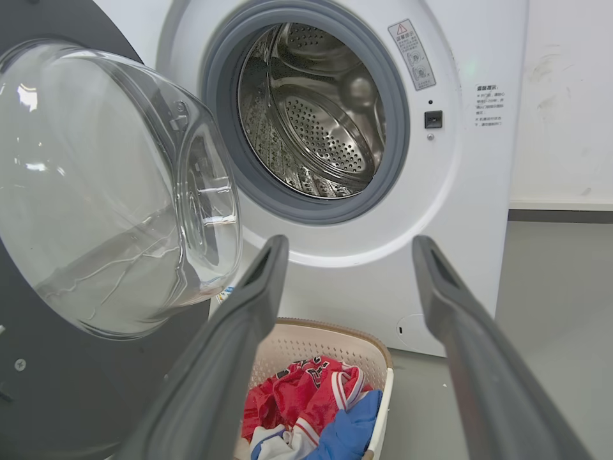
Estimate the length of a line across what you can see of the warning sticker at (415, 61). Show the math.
Real size ≈ 8.1 cm
Endpoints: (398, 22), (427, 87)
Size in the image = √((427 − 398)² + (87 − 22)²) = 71 px
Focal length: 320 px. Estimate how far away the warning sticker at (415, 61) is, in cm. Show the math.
Depth = focal length × real size / size in the image = 320 × 8.1 / 71 = 36.5 cm
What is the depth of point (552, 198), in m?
0.963
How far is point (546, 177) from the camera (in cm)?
94.0
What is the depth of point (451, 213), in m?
0.447
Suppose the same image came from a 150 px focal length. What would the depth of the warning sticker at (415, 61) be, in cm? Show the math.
Depth = focal length × real size / size in the image = 150 × 8.1 / 71 = 17.1 cm
